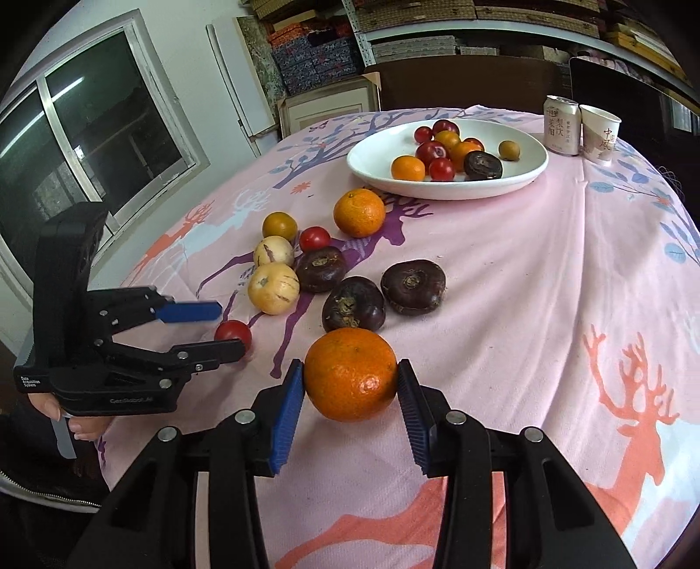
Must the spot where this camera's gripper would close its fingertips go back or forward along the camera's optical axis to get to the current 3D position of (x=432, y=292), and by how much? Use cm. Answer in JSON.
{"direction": "forward", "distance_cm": 3.4}

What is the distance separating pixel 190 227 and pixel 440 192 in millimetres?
405

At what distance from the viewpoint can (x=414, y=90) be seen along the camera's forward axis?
0.925 metres

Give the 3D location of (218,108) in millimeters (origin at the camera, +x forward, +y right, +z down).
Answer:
(1044, -717, -1017)

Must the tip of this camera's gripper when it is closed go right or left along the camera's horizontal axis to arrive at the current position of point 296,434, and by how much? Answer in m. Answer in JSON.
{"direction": "left", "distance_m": 0.034}

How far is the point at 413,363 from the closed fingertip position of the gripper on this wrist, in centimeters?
4.4

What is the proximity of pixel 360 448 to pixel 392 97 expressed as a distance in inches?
53.32

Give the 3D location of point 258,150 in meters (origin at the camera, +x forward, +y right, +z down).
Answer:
(1.357, -0.552, -0.873)

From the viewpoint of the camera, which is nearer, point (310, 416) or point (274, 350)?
point (310, 416)

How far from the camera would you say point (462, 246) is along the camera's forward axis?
20.8cm

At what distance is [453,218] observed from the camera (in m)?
0.232

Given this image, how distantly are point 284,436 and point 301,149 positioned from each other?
570 millimetres

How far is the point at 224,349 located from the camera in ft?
0.562

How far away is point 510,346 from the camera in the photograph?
14.1cm

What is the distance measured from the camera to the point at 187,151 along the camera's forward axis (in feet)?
3.533

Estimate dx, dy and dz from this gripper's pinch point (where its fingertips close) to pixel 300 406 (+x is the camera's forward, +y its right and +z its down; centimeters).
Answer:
(-2.1, -2.3, 1.0)

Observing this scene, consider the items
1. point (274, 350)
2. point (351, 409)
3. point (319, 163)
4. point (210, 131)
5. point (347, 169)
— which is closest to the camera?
point (351, 409)

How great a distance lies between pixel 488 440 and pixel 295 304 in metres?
0.178

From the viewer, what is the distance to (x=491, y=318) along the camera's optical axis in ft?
0.518

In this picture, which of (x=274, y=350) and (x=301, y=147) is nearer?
(x=274, y=350)

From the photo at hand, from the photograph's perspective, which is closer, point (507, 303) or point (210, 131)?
point (507, 303)

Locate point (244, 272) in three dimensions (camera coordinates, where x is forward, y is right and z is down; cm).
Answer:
(26.8, -11.3, -2.7)

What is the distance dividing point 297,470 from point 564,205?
326 millimetres

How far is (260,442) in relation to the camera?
0.070 metres

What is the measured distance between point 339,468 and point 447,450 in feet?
0.255

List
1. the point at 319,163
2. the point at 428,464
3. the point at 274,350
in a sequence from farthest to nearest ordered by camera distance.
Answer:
the point at 319,163, the point at 274,350, the point at 428,464

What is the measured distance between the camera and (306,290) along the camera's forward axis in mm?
218
